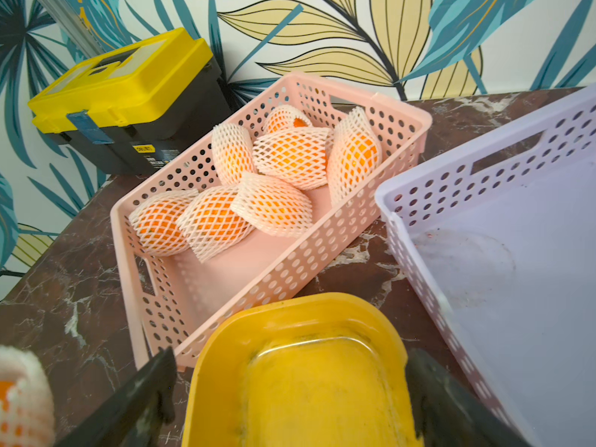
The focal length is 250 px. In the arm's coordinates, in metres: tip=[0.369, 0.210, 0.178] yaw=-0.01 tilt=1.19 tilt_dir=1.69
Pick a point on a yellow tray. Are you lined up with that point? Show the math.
Yellow tray: pixel (298, 378)
Spot straight below the gripper: (347, 411)
Offset right in the image ≈ -0.042 m
Offset up in the image ≈ 0.024 m
Image right, in the arm's axes = (cos(yaw), sin(yaw)) = (cos(-0.01), sin(-0.01)) = (1.000, -0.010)
Image up, in the arm's axes = (-sin(yaw), cos(yaw)) = (0.010, 1.000)
Move = offset right × image right + offset up × image up = -0.042 × (1.000, -0.010) + 0.024 × (0.010, 1.000) = (-0.042, 0.024) m
New position = tip + move = (0.369, 0.210) + (-0.042, 0.024) = (0.327, 0.234) m
Length of the move = √((-0.042)² + 0.024²) = 0.048 m
Lined up (within 0.02 m)? 0.048 ≥ 0.02, so no
